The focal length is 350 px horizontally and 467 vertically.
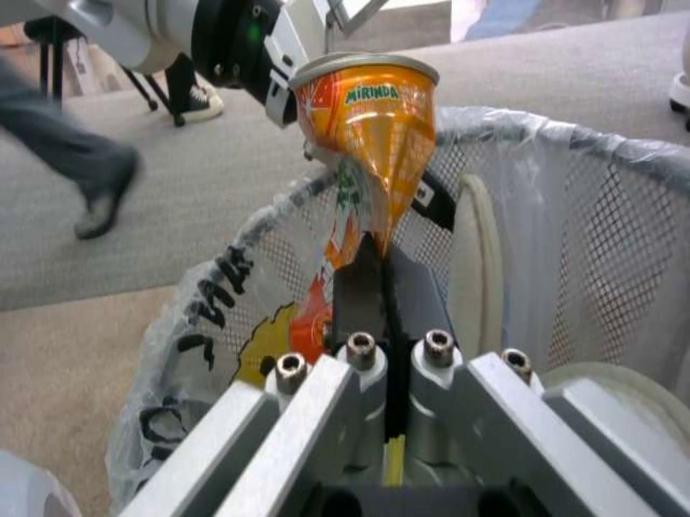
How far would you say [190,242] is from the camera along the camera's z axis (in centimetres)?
98.7

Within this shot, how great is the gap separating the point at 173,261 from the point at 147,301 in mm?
135

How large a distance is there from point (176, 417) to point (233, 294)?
0.056 metres

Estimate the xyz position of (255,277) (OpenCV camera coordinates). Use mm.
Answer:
(-53, 10, 209)

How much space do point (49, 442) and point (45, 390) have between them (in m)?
0.116

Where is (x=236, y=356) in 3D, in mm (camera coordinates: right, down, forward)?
(-62, 43, 200)

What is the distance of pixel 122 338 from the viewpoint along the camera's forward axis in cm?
73.7

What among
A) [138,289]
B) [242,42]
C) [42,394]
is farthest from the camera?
[138,289]

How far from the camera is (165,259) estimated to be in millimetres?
934

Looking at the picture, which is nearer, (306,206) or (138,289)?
(306,206)

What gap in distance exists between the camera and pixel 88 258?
3.149ft

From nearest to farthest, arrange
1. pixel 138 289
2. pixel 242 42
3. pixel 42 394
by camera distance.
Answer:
1. pixel 242 42
2. pixel 42 394
3. pixel 138 289

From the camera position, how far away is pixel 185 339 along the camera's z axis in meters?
0.178

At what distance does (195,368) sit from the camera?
0.181m

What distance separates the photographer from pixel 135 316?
784mm

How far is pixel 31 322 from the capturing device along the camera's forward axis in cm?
79.2

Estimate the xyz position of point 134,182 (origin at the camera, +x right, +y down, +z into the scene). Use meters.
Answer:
(-0.777, -0.204, 1.284)

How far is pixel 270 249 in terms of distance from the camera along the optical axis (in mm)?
212

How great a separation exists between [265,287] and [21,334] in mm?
871

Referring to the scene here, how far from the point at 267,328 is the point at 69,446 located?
0.576m

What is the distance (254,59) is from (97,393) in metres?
0.654

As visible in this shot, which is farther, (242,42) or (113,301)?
(113,301)
